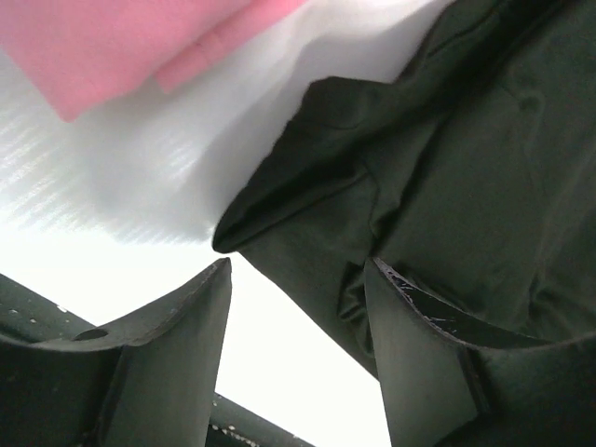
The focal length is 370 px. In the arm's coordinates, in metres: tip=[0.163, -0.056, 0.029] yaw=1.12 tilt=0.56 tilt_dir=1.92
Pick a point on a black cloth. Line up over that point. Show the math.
Black cloth: pixel (452, 172)
Going straight down, the gripper lands at: (281, 248)
Gap right in the picture ≈ 0.089 m
Gap up in the picture ≈ 0.025 m
Picture right, in the arm's axes = (cos(yaw), sin(yaw)) = (cos(1.12), sin(1.12)) = (0.436, 0.900)
Picture up, in the arm's axes = (-sin(yaw), cos(yaw)) = (-0.900, 0.436)
Move = gap right * picture right + gap up * picture up = 0.089 * (0.436, 0.900) + 0.025 * (-0.900, 0.436) = (0.016, 0.091) m
New position = tip + move = (0.163, -0.056) + (0.016, 0.091) = (0.179, 0.035) m
Distance to move = sqrt(0.016^2 + 0.091^2) = 0.092 m
Lined up to begin with (within 0.02 m)? 0.092 >= 0.02, so no
